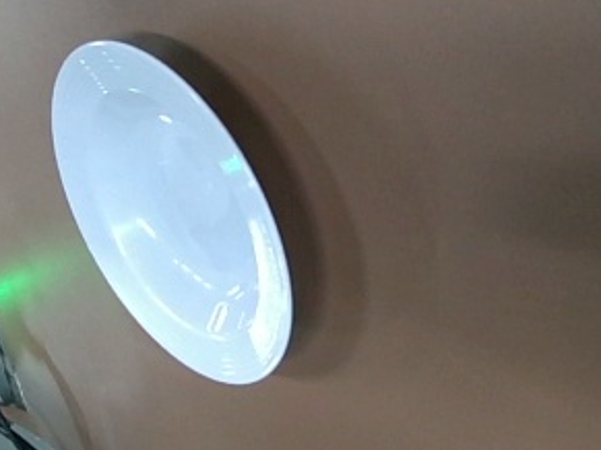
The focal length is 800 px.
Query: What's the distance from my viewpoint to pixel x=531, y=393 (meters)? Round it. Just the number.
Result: 0.36
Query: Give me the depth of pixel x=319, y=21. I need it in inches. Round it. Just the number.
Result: 14
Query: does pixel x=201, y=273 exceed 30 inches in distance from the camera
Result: No.
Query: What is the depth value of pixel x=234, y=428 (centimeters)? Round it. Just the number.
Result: 60
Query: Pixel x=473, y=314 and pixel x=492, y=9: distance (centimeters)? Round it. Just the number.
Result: 14
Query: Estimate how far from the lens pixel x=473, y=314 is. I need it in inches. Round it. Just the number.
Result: 14
